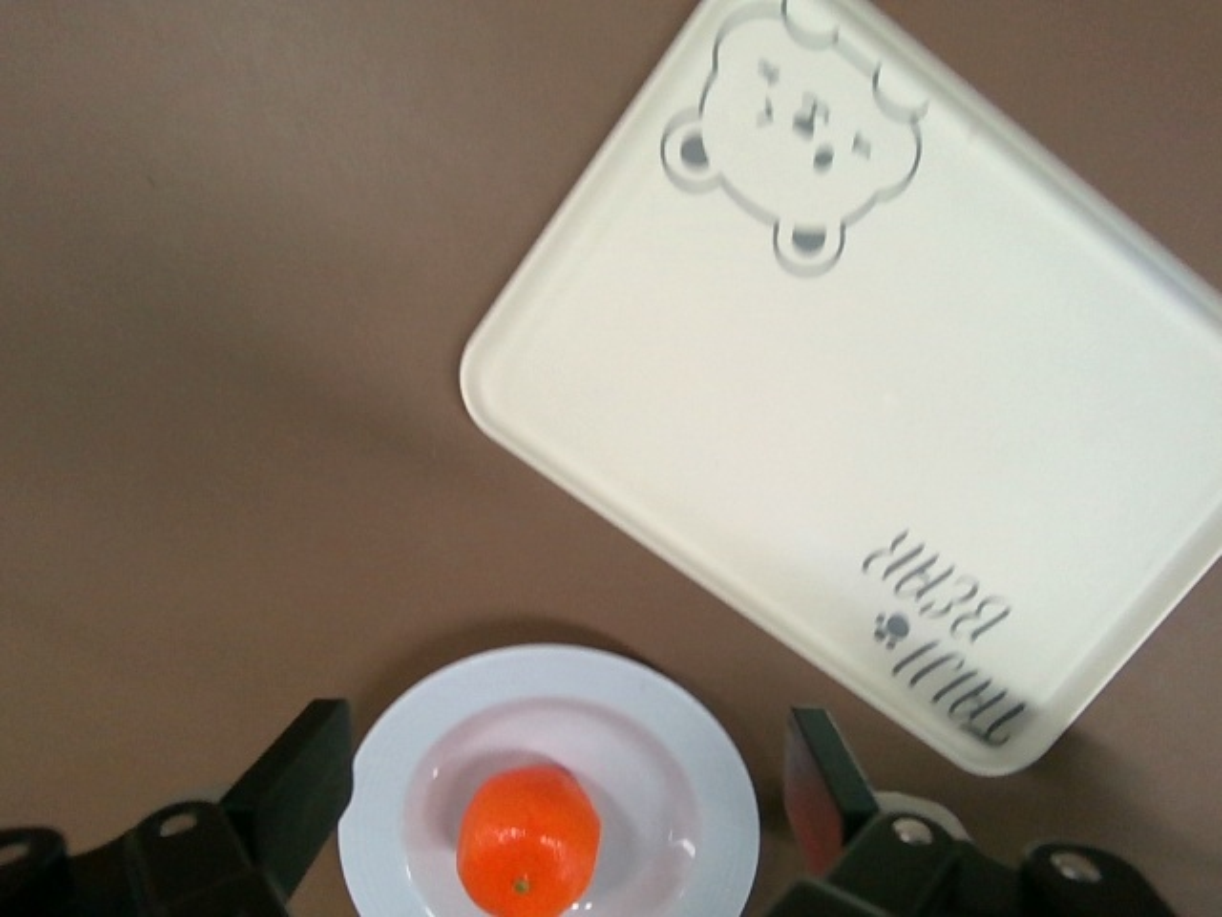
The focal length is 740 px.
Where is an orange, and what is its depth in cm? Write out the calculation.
Position in the image: (527, 831)
Edges: (459, 840), (598, 840)
Span in pixels = 598 - 459 = 139 px
Actual span ~ 7.1 cm
Depth = focal length * actual span / span in pixels = 740 * 7.1 / 139 = 37.8 cm
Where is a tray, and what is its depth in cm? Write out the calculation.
Position in the image: (825, 333)
Edges: (731, 604), (1047, 155)
Span in pixels = sqrt((1047 - 731)**2 + (604 - 155)**2) = 549 px
Actual span ~ 27.1 cm
Depth = focal length * actual span / span in pixels = 740 * 27.1 / 549 = 36.5 cm
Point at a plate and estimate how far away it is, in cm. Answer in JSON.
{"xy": [659, 768], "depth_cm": 39.9}
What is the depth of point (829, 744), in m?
0.131
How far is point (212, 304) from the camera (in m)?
0.369
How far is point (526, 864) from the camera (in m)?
0.361
